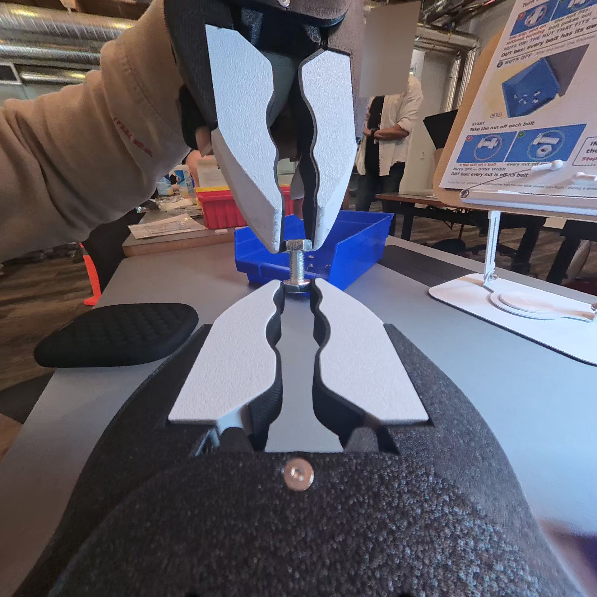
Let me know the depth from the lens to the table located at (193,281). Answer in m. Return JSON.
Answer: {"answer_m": 0.521}
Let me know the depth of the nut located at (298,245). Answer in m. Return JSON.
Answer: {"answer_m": 0.119}
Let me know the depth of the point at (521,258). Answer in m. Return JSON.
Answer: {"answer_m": 1.700}
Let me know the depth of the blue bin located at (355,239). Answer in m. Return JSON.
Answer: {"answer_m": 0.408}
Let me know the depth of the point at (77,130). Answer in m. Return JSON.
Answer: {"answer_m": 0.186}
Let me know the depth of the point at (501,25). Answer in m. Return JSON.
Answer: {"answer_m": 3.539}
